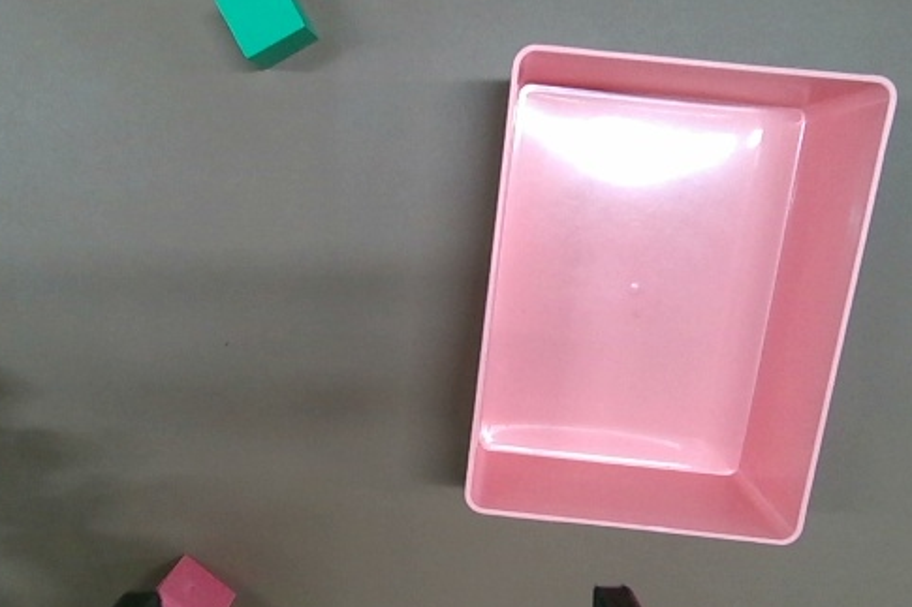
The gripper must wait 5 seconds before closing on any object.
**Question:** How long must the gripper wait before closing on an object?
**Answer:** It must wait 5 seconds.

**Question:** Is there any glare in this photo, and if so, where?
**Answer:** Yes, there is a bright patch of glare on the inside bottom of the pink container.

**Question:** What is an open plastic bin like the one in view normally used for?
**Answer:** It is normally used for holding and storing small items.

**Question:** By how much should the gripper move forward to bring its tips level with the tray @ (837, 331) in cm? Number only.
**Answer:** 33

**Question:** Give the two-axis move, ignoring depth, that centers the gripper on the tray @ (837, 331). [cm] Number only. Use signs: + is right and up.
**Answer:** (29, 2)

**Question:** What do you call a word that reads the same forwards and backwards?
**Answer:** A word that reads the same in both directions is called a palindrome.

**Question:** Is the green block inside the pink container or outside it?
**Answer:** The green block is outside the pink container, lying on the grey surface.

